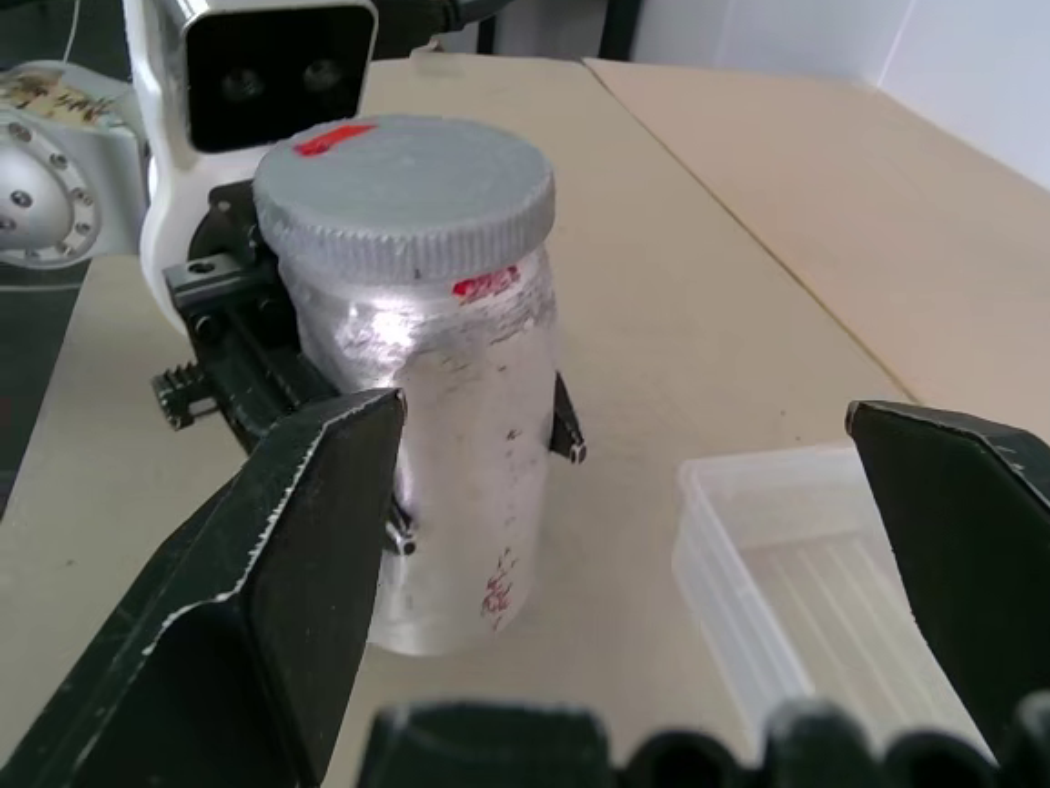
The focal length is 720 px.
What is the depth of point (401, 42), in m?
0.18
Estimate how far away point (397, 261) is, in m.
0.12
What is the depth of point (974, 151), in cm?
79.6
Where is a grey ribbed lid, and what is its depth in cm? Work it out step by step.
Pixel: (390, 197)
Edges: (255, 199), (554, 199)
Apparent size = 554 - 255 = 299 px
Real size ~ 5.3 cm
Distance = focal length * real size / apparent size = 720 * 5.3 / 299 = 12.8 cm
